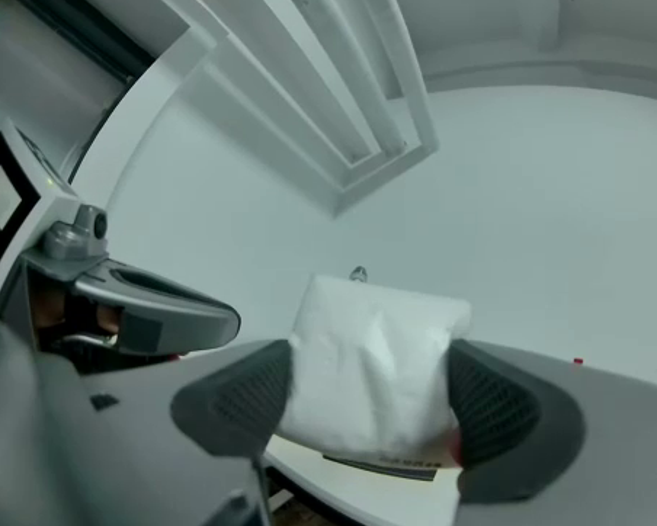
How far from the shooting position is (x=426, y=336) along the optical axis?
3.50 inches

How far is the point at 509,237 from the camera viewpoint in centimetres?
68.1

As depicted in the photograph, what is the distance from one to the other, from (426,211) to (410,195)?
12.8cm

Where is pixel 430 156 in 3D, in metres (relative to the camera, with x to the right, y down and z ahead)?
(0.525, -0.551, 0.969)

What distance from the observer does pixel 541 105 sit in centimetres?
63.3

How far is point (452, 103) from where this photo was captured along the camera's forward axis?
956mm

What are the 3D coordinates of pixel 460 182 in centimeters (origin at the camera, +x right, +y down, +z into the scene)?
(60.2, -36.4, 84.9)

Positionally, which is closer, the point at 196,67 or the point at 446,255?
the point at 196,67

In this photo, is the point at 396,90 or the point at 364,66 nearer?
the point at 364,66

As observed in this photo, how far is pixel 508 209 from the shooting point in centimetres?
69.9

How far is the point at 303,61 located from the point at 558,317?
142.3 centimetres

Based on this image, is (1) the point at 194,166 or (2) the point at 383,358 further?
(1) the point at 194,166

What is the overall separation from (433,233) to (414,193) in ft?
0.772

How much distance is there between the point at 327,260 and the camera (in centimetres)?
117.9

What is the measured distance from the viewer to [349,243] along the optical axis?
3.694 feet

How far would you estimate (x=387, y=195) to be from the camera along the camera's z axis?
1066mm

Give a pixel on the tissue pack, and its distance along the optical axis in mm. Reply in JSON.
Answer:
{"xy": [372, 365], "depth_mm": 88}

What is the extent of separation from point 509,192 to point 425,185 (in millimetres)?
395
